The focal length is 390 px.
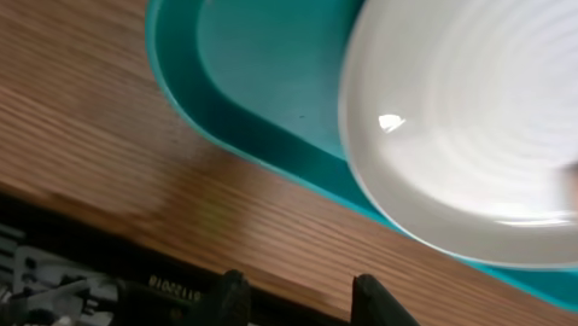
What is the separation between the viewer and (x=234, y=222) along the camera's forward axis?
0.779 feet

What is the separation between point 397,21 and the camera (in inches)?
5.66

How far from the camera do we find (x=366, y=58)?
0.155m

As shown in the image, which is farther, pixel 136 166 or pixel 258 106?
pixel 136 166

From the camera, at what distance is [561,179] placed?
0.180 meters

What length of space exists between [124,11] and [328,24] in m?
0.085

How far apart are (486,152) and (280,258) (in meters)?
0.140

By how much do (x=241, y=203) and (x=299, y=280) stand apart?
0.077 meters

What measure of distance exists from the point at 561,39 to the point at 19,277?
0.321 metres

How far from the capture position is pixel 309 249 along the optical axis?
0.802ft

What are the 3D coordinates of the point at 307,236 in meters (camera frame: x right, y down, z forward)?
(0.011, 0.044, 0.237)

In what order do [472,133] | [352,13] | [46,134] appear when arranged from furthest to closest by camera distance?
[46,134] → [472,133] → [352,13]

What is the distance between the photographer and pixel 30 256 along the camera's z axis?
24.0cm

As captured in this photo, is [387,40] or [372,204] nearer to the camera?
[387,40]

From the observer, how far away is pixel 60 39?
175 mm

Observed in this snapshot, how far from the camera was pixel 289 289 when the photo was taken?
0.899 feet

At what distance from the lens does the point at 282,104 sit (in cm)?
17.8

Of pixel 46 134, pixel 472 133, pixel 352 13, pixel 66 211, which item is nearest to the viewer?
pixel 352 13

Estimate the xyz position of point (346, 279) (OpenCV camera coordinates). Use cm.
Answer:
(3.8, 7.6, 25.8)

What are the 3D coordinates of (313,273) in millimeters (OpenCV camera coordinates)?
(16, 72, 259)

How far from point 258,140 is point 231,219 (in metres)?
0.072

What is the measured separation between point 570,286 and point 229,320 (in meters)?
0.230

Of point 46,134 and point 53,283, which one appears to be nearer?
point 46,134
